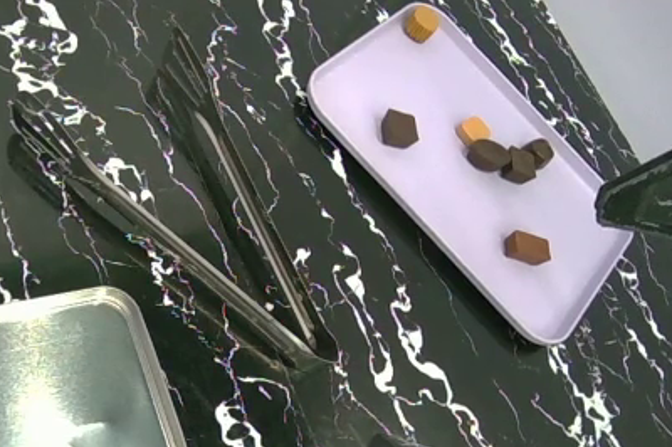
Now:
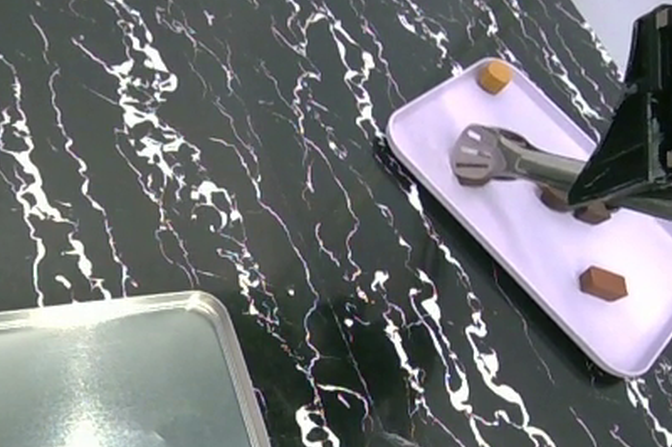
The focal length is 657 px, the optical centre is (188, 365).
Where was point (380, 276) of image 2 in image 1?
[302, 253]
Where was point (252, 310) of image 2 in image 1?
[167, 300]
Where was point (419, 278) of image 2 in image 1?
[342, 252]
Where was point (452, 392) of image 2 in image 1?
[376, 373]
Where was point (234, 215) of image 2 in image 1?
[144, 195]
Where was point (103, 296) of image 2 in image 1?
[2, 297]
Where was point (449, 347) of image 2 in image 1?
[373, 325]
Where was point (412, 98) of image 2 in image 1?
[335, 51]
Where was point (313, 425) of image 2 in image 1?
[233, 422]
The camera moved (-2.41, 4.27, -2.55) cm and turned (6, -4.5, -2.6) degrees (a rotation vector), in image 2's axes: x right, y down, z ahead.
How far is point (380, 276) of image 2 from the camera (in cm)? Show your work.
Same point in image 1: (302, 253)
Lens distortion: small
With the camera's turn undone = (302, 253) rotated by (-6, 4.5, 2.6) degrees = (358, 328)
Shift in y = 328 - 276 = 52 px
Pixels from centre = 328 - 365 = -37 px
Depth = (focal length * move down - pixels from centre * move ahead) / shift = (657 * 4.27 - (-37) * (-2.55)) / 52 = (2805.39 - 94.35) / 52 = 2711.04 / 52 = 52.1 cm
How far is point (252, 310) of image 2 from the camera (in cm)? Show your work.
Same point in image 1: (167, 300)
Lens distortion: small
With the camera's turn undone = (167, 300) rotated by (-6, 4.5, 2.6) degrees = (220, 369)
Shift in y = 369 - 310 = 59 px
Pixels from centre = 369 - 365 = 4 px
Depth = (focal length * move down - pixels from centre * move ahead) / shift = (657 * 4.27 - 4 * (-2.55)) / 59 = (2805.39 - (-10.2)) / 59 = 2815.59 / 59 = 47.7 cm
